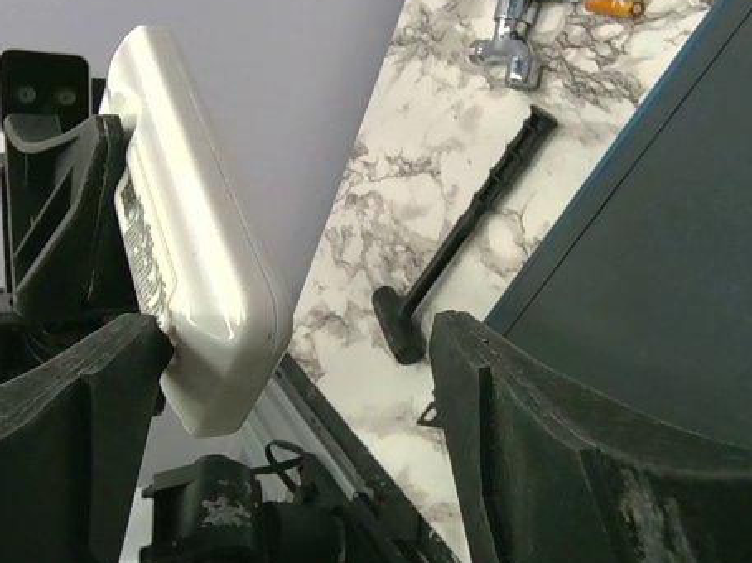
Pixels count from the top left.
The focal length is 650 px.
Looking at this photo, what's the depth of the orange battery at x=602, y=4 in mm? Digits only. -> 400
For alignment with the orange battery at x=602, y=4, is a rightward move of the end effector required? -> yes
